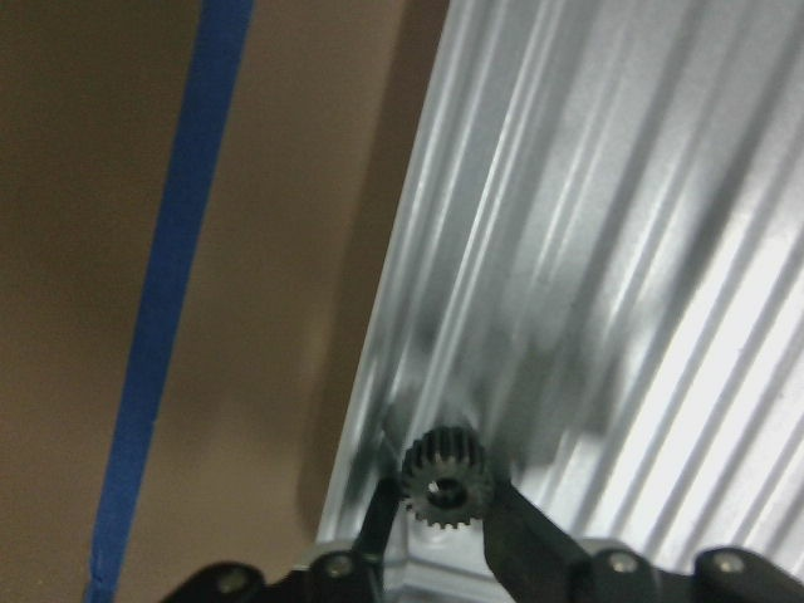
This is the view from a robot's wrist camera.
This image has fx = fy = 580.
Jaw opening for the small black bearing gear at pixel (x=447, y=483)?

About 2.2 centimetres.

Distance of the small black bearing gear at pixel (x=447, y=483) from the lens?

About 14.5 centimetres from the camera.

